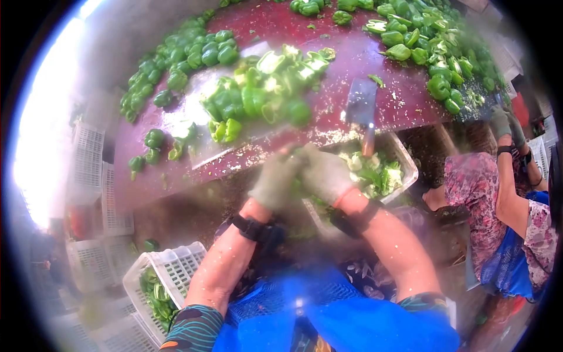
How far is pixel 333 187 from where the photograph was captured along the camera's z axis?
29.1cm

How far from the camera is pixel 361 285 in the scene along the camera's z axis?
0.318 m

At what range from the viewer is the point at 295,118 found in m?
0.484

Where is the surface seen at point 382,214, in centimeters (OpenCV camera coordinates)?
(15.8, 4.5, 26.9)

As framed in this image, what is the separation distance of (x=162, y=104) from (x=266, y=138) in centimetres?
49.4

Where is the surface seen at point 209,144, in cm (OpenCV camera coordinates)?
(-25.5, -14.1, 54.0)

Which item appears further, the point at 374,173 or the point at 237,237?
the point at 374,173

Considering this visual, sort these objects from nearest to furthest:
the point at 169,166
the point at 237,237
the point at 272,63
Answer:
1. the point at 237,237
2. the point at 272,63
3. the point at 169,166

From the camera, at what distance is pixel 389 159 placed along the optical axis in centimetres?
52.8

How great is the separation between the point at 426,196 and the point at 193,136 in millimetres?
946

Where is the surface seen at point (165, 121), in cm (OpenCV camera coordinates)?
(-50.0, -27.1, 58.3)

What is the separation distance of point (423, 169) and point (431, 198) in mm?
153

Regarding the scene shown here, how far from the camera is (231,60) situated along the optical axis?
52.9 cm

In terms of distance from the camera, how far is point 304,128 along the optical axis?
48.7 cm

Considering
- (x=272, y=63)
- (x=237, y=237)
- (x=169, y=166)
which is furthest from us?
(x=169, y=166)

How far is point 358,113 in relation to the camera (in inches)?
17.99

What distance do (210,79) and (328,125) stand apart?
48.4 cm

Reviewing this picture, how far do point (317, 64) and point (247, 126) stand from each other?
0.291m

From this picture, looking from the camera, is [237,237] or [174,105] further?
[174,105]

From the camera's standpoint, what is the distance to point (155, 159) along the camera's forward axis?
1.801 ft

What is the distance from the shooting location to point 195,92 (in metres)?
0.572

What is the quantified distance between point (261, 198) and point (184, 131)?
425 millimetres
